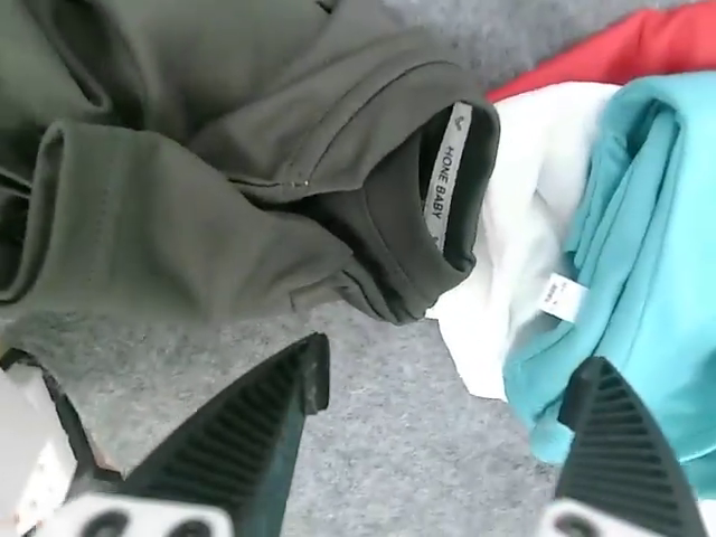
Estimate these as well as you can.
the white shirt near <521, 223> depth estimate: 188 mm.
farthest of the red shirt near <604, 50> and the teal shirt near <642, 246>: The red shirt.
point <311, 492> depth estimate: 252 mm.
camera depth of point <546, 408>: 200 mm.
